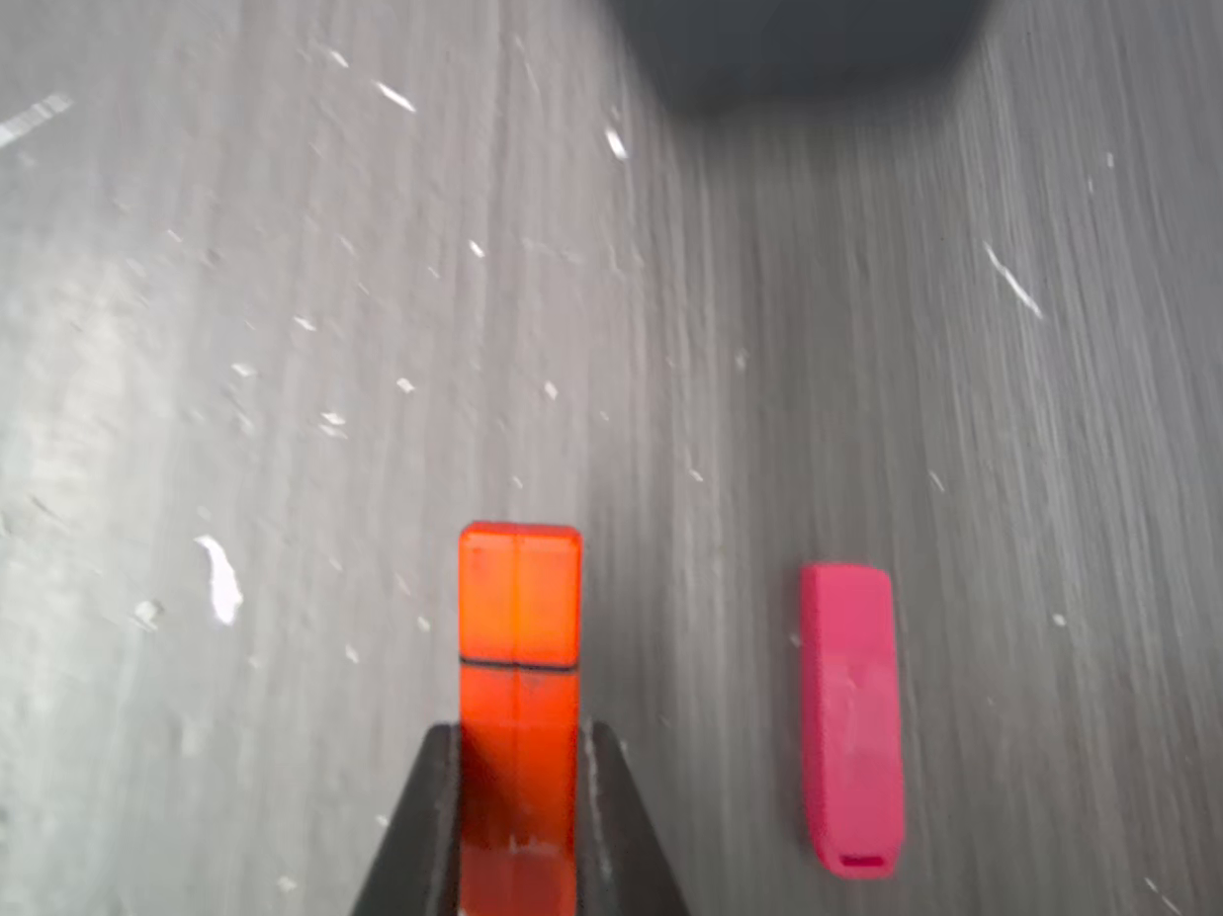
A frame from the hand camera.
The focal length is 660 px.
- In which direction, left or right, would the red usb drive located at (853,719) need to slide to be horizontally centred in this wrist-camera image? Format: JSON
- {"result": "left"}
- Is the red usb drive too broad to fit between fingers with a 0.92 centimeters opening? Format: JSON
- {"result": true}
